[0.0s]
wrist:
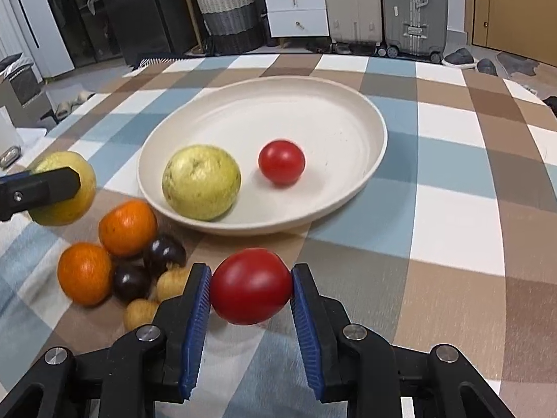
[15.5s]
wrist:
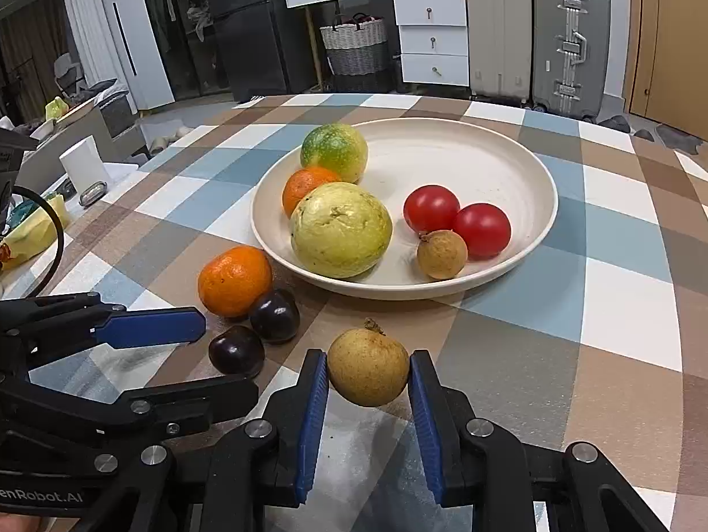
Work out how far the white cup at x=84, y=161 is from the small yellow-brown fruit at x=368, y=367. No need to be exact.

31 inches

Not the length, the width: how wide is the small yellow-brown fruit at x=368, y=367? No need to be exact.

1 inch

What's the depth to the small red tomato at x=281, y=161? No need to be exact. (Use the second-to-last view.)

8 inches

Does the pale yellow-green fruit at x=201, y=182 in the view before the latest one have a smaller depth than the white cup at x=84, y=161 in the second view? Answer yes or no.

yes

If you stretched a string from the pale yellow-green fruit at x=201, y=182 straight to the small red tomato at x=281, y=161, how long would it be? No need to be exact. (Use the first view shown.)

2 inches

